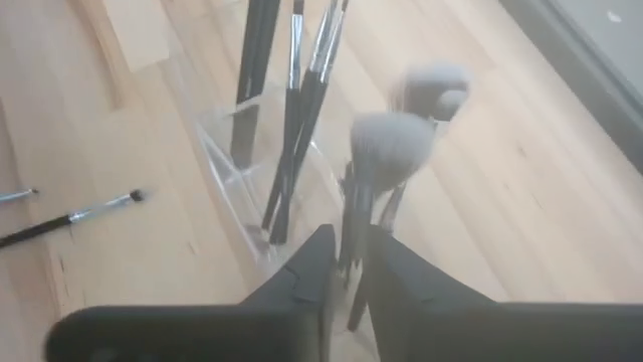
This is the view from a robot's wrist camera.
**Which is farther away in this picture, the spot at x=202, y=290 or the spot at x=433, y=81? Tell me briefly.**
My answer is the spot at x=202, y=290.

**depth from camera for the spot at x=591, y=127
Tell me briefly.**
24.1 cm from the camera.

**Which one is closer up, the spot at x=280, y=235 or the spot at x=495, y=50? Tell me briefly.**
The spot at x=280, y=235 is nearer.

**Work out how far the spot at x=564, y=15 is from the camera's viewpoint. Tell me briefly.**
Close to 25.2 cm.

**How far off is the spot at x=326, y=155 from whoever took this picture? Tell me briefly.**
Depth: 23.2 cm.

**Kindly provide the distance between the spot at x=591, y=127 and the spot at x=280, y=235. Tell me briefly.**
Approximately 24.2 cm.

